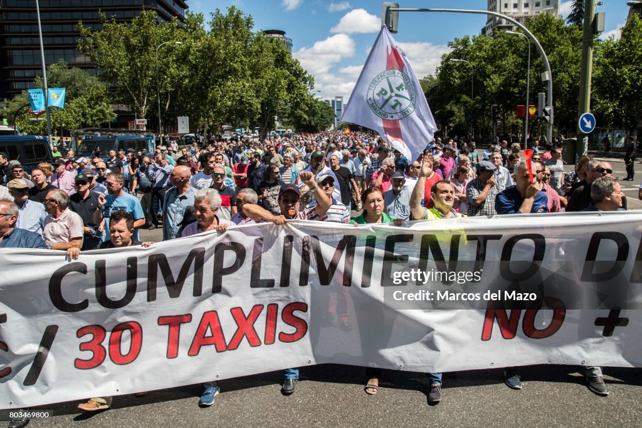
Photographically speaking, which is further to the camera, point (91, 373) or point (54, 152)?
point (54, 152)

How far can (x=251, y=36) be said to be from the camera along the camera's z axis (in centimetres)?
5553

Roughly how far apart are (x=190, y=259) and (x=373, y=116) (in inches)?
90.0

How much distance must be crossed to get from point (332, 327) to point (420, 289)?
770 millimetres

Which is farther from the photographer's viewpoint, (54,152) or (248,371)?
(54,152)

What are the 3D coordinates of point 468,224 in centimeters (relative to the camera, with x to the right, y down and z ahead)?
(118, 9, 401)

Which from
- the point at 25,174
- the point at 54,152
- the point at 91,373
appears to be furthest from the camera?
the point at 54,152

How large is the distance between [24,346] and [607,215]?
460cm

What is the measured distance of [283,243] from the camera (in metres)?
4.05

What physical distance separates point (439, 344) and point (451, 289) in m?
0.44

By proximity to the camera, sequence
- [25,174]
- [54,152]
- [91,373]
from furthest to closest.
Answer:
[54,152]
[25,174]
[91,373]

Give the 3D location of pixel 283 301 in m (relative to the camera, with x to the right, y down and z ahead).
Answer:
(-0.31, 0.71, 4.01)

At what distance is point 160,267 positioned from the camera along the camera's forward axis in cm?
388

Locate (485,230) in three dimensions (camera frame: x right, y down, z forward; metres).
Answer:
(1.32, 0.13, 4.00)

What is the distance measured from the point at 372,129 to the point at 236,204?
163 cm

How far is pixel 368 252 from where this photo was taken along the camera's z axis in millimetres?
4031

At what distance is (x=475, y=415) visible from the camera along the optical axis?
348 cm

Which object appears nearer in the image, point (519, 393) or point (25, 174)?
point (519, 393)

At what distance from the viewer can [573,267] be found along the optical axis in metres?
3.97

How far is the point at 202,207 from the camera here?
13.8ft

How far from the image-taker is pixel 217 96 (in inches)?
1674

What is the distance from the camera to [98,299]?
3.79 metres

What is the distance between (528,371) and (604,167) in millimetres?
2493
